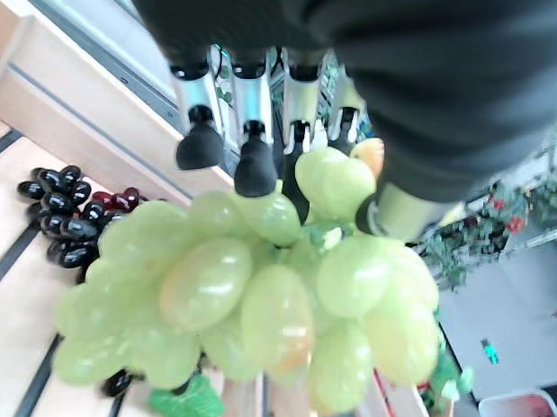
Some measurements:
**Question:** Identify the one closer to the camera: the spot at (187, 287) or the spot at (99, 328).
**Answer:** the spot at (187, 287)

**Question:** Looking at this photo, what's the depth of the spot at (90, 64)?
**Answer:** roughly 260 millimetres

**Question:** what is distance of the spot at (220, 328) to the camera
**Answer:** roughly 106 millimetres

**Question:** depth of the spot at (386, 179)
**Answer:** roughly 72 millimetres

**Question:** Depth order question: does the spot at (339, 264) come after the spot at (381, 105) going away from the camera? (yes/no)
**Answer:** yes

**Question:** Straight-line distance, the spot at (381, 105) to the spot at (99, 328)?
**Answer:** roughly 127 millimetres

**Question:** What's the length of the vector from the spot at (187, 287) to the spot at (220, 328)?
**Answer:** roughly 26 millimetres

